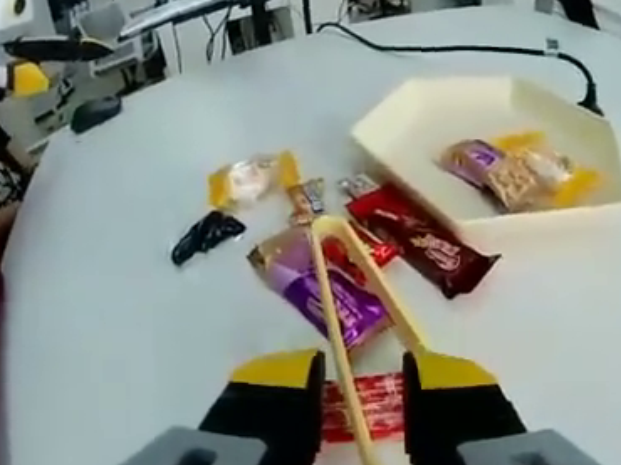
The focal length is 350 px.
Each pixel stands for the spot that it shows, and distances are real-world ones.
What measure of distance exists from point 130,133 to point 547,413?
496 mm

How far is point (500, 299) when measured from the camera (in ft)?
0.534

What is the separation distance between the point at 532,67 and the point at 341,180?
1.157 feet

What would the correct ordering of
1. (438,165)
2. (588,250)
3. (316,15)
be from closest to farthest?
(588,250) < (438,165) < (316,15)

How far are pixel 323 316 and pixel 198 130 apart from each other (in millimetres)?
284

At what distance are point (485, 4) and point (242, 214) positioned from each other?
3.393 meters

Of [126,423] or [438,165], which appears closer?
[126,423]

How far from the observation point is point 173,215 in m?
0.262

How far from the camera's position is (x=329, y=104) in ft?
1.172

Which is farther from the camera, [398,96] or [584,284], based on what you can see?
[398,96]

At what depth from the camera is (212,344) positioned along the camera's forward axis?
177 millimetres

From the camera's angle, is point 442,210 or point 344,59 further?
point 344,59

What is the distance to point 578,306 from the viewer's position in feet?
0.477

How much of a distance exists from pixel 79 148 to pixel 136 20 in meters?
0.368

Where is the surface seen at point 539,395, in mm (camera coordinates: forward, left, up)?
(122, -98, -78)

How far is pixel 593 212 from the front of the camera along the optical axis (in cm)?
15.1

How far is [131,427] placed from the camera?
0.475 feet

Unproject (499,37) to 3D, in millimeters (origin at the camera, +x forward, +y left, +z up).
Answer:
(494, -329, 345)

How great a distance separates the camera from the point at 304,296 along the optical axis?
0.178 meters

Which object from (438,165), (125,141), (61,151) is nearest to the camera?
(438,165)

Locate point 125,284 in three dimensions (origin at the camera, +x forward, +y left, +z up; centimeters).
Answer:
(21.7, 12.8, -3.8)

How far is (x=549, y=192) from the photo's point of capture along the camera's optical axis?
18.6 centimetres

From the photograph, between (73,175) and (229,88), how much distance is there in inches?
9.58
